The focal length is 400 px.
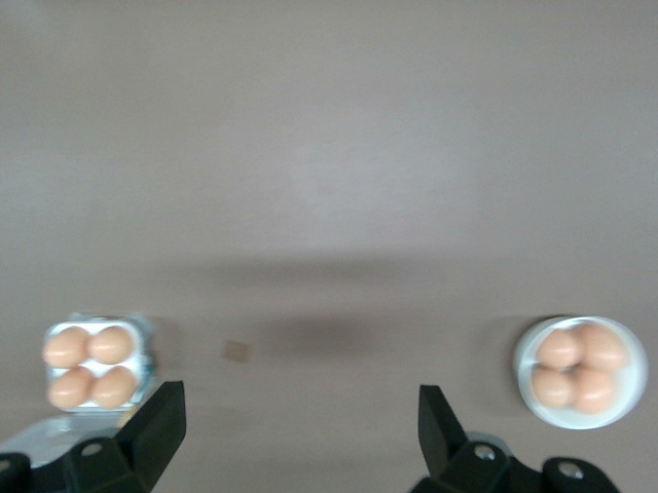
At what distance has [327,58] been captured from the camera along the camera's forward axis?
432 millimetres

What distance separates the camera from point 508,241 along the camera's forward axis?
1.455 ft

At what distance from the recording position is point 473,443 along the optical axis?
0.111 meters

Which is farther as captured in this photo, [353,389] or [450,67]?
[353,389]

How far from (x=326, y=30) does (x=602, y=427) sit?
21.72 inches

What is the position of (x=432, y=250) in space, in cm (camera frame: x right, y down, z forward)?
(11.3, 0.2, 44.7)

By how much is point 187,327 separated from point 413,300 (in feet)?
0.864

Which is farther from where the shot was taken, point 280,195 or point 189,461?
point 189,461

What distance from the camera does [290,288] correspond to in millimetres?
455

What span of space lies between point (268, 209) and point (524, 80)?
0.313 m

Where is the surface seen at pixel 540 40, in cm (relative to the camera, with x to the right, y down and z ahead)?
(22.5, -22.4, 42.5)

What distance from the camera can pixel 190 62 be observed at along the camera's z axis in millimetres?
437

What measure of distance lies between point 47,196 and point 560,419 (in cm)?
61.7

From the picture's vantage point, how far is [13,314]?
1.530 ft

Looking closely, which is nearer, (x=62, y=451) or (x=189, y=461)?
(x=62, y=451)

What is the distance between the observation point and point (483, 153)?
43.6cm

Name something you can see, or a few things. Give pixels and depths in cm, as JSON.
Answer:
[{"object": "round white bowl", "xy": [535, 348], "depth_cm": 41.1}]

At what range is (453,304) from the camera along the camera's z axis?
17.76 inches
